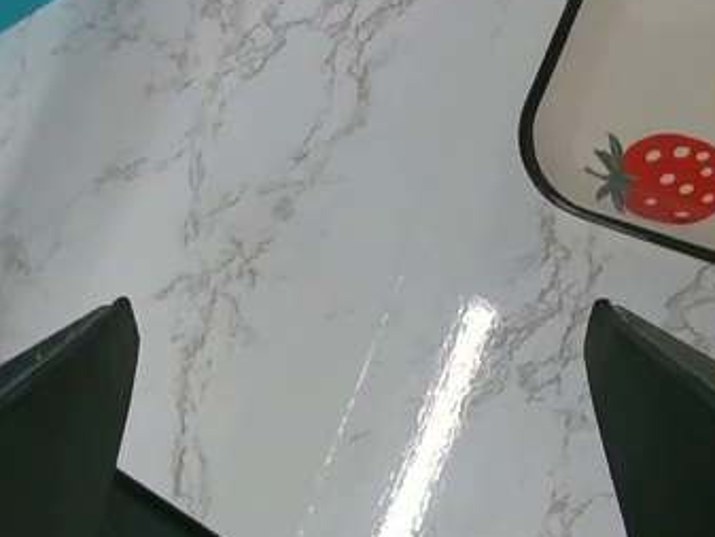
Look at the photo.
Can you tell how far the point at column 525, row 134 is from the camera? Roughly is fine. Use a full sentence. The point at column 525, row 134 is at a depth of 38 cm.
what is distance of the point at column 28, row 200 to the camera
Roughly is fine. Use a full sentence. By my estimate, the point at column 28, row 200 is 54 cm from the camera.
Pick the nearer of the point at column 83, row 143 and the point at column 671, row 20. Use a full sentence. Looking at the point at column 83, row 143 and the point at column 671, row 20, the camera sits closer to the point at column 671, row 20.
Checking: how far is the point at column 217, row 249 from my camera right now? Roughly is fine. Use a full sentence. The image puts the point at column 217, row 249 at a depth of 47 cm.
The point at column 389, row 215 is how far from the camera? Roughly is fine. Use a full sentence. The estimated depth of the point at column 389, row 215 from the camera is 43 cm.
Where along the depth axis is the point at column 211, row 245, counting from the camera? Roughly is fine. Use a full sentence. The distance between the lens and the point at column 211, row 245 is 47 cm.
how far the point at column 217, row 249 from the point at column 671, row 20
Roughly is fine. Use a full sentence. The point at column 217, row 249 and the point at column 671, row 20 are 26 cm apart.
